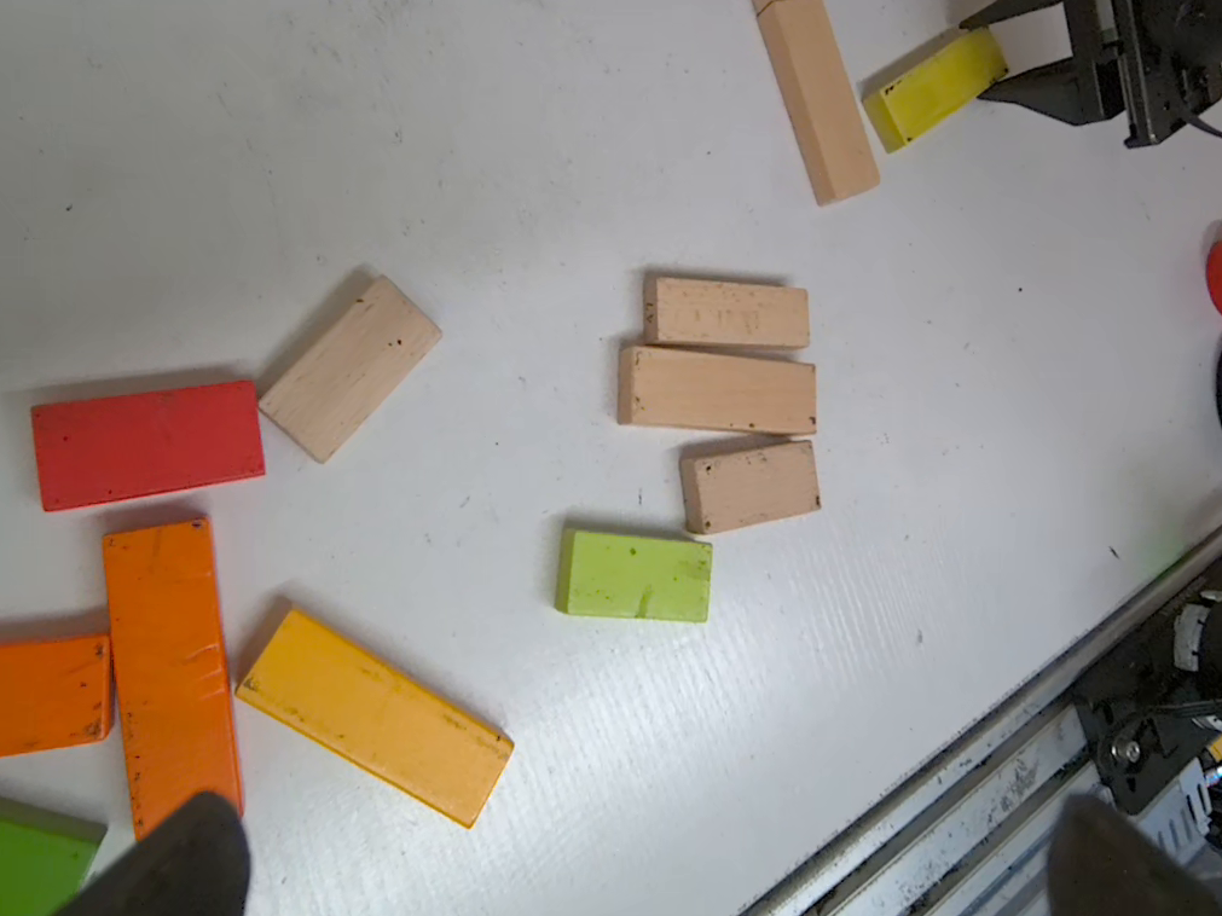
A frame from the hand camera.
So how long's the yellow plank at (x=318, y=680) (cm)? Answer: About 8.7 centimetres, I think.
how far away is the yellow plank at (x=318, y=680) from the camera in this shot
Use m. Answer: Roughly 0.260 metres.
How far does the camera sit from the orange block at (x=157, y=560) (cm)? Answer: About 24.5 centimetres.
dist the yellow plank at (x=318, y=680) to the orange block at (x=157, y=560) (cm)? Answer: About 6.0 centimetres, straight-line.
